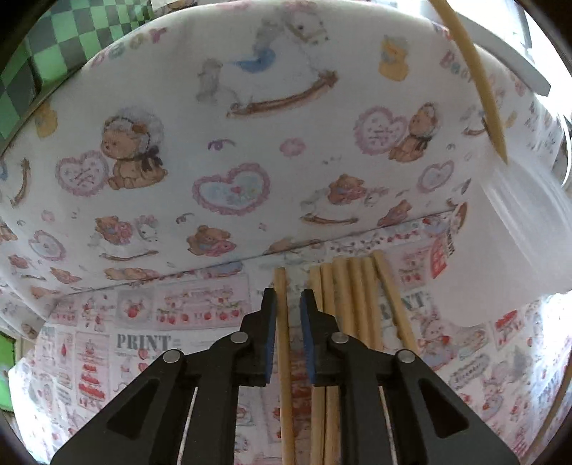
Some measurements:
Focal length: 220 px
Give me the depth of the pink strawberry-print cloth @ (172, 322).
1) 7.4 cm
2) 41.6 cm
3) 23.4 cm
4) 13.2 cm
4
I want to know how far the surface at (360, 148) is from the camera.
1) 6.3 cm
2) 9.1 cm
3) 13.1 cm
2
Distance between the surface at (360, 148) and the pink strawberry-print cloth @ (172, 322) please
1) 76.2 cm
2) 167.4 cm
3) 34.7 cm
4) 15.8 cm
4
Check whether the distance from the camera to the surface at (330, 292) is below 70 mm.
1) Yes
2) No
2
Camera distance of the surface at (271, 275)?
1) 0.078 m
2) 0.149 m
2
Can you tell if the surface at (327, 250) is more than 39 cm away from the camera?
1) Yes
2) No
2
